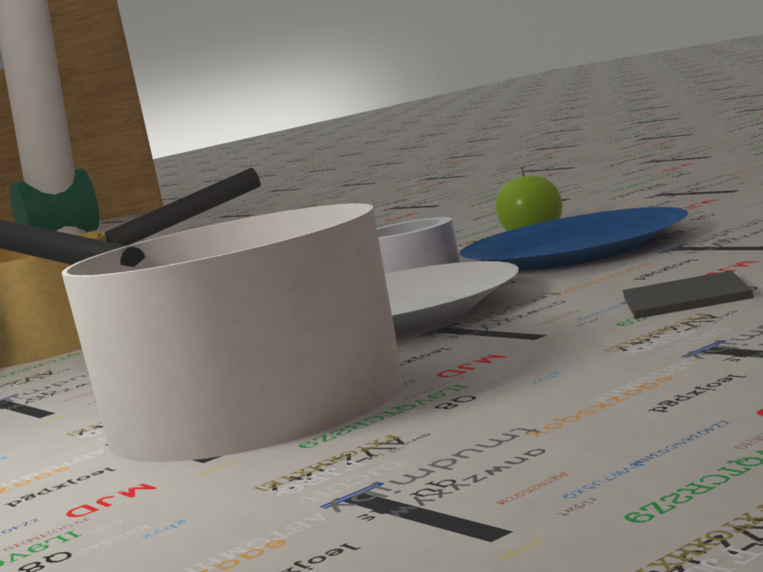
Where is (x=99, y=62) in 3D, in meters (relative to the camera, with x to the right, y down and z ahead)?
(-0.576, -0.457, 2.746)

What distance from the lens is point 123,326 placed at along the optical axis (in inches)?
30.63

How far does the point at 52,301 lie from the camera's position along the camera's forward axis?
123.5 centimetres

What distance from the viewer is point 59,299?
1238mm

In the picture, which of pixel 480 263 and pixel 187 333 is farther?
pixel 480 263

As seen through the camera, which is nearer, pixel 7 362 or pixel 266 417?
pixel 266 417

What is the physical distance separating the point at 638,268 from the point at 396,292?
0.207m

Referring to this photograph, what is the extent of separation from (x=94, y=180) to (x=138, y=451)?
6.872 ft

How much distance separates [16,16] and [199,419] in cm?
78.7

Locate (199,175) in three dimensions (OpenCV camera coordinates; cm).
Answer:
(-51.8, -31.3, 381.7)

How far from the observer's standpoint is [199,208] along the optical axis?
4.448ft

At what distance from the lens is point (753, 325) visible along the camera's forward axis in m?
0.832

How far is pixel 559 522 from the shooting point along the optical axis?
0.565 metres

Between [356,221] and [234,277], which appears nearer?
[234,277]

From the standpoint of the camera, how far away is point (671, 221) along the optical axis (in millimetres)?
1202

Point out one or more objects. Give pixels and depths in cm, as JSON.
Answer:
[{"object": "tile", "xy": [687, 294], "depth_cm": 93.1}, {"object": "plate", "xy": [575, 237], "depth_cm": 129.0}]

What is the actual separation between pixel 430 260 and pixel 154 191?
1.624 meters

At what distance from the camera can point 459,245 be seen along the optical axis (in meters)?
1.428
